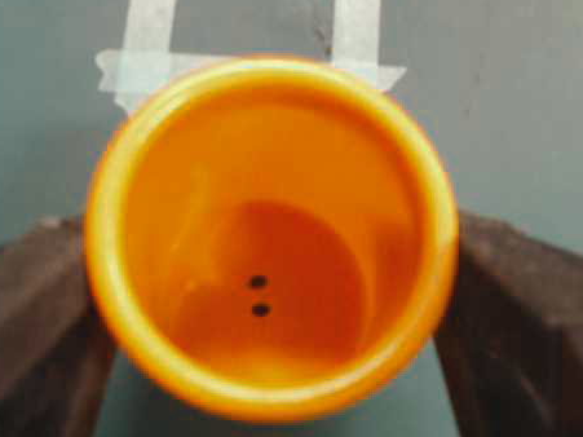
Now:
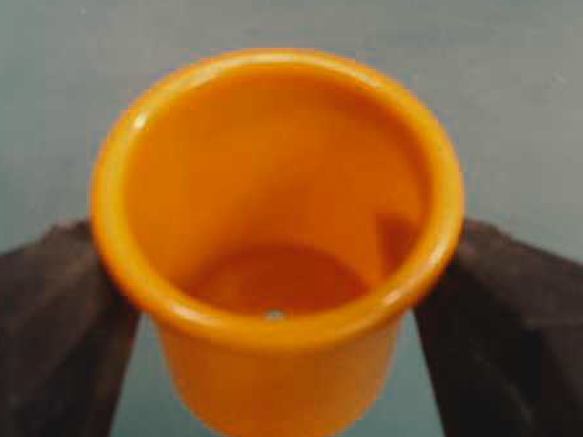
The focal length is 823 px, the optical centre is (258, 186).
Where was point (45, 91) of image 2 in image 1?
out of view
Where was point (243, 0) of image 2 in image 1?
out of view
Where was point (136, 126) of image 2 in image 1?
moved
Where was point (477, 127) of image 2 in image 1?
out of view
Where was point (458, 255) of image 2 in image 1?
on the gripper
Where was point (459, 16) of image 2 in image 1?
out of view
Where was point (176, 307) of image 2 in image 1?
moved
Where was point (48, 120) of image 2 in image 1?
out of view
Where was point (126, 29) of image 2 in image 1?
out of view
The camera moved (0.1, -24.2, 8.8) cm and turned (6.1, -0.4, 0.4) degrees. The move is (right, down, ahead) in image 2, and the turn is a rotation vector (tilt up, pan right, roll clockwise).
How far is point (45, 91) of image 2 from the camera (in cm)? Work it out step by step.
Same point in image 1: out of view, so can't triangulate
Depth ≈ 26.4 cm
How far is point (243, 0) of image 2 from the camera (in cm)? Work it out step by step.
Same point in image 1: out of view, so can't triangulate
Depth ≈ 28.3 cm
